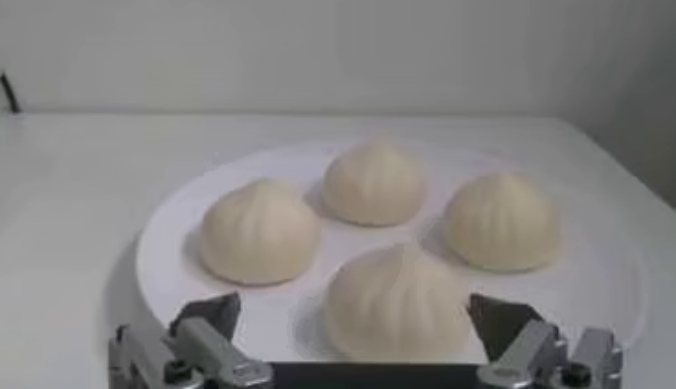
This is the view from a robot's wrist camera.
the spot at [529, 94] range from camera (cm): 72.0
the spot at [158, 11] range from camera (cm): 63.3
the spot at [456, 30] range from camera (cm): 67.5
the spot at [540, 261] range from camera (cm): 39.8
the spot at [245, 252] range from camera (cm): 37.7
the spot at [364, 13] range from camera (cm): 65.5
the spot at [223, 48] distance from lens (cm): 65.8
